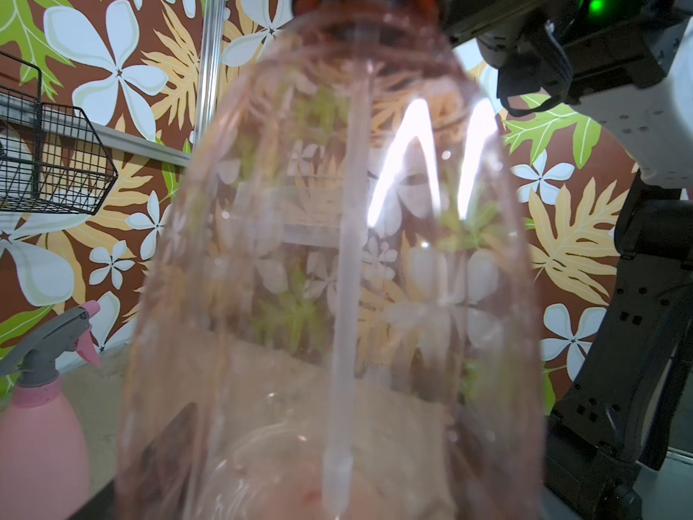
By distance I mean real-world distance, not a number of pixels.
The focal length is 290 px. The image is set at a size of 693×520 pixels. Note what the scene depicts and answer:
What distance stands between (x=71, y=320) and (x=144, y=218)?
426 millimetres

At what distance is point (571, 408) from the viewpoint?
0.353 meters

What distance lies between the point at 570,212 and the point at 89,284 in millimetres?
922

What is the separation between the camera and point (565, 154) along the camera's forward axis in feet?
1.902

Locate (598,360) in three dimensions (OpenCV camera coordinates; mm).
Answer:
(277, 104, 348)

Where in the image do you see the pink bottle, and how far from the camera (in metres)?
(31,440), 0.221 metres

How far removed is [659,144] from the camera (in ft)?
0.875

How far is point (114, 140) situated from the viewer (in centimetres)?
48.7

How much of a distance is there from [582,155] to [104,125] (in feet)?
2.804

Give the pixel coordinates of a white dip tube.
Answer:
[343, 315]

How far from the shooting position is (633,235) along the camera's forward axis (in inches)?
13.78

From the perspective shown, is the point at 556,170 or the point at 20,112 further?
the point at 556,170

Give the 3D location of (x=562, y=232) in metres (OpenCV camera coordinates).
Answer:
(0.412, -0.051, 0.595)

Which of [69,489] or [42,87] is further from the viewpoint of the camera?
[42,87]

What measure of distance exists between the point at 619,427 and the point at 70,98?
82.6 centimetres

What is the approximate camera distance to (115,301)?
0.575m

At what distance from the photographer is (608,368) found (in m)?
0.339

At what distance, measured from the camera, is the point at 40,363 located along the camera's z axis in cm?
22.6

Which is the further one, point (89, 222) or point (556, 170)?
point (556, 170)
